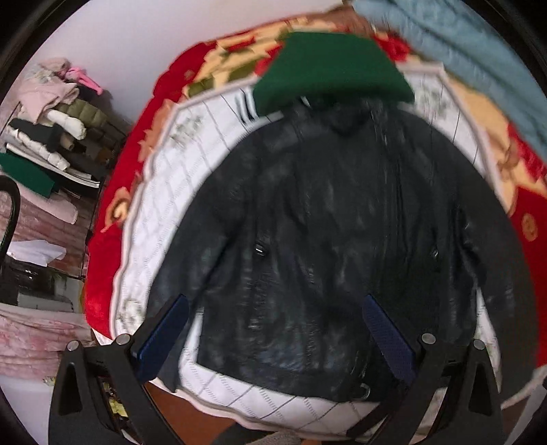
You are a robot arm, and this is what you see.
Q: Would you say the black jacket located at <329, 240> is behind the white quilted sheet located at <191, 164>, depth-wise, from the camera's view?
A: no
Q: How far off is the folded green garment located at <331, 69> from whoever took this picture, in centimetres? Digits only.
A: 28.0
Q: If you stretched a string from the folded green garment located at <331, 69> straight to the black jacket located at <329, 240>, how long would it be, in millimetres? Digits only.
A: 302
